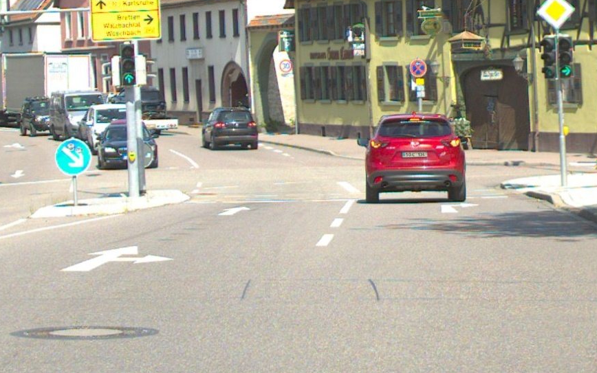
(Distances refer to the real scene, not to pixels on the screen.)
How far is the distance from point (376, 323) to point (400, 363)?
2236mm

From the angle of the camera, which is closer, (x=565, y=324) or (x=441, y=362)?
(x=441, y=362)

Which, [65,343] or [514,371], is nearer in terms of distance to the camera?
[514,371]

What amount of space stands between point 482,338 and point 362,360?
4.42ft

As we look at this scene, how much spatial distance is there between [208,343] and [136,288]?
452 centimetres

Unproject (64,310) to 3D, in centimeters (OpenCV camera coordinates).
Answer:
(-156, 83, 1584)

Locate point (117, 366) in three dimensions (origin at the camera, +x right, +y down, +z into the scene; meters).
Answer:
(-0.94, 0.93, 12.33)

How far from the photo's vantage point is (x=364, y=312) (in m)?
15.5

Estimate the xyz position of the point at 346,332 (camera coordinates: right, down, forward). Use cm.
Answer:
(29, 86, 1408)

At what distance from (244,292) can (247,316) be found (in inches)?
72.1

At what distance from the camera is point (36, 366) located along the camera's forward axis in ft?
40.3

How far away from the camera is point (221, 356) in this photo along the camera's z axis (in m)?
12.7

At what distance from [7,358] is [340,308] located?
3.50m

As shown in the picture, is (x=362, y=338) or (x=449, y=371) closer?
(x=449, y=371)

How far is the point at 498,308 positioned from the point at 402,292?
151 cm

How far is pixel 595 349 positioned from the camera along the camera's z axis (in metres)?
13.1

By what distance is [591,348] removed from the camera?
42.6 ft

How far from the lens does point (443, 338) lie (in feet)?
44.2

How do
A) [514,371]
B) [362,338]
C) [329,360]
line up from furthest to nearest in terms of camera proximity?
[362,338]
[329,360]
[514,371]

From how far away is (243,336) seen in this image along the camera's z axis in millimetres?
14103

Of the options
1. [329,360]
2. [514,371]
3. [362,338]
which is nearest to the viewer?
[514,371]

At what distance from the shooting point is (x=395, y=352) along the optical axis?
12.9m

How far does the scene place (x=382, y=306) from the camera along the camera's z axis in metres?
16.1
